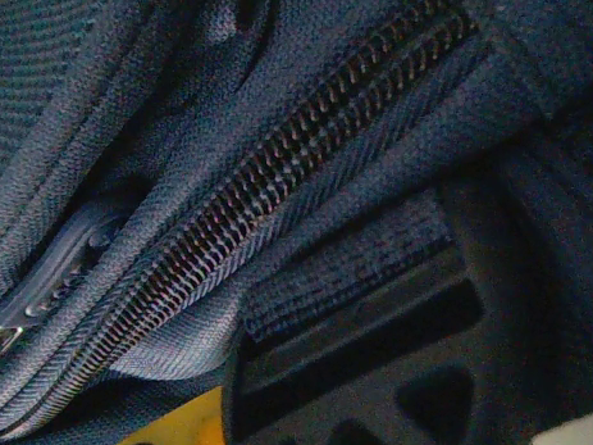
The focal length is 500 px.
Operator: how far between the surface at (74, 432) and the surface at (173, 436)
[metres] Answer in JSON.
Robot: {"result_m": 0.082}
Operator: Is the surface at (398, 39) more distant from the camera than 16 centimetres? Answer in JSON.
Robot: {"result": false}
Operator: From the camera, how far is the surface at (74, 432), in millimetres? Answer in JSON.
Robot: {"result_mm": 132}
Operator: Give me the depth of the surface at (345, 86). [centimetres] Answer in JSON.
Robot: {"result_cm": 8.0}
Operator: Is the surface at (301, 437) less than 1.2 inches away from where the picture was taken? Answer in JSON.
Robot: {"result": false}
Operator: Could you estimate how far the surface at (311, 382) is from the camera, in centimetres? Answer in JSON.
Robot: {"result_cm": 7.3}
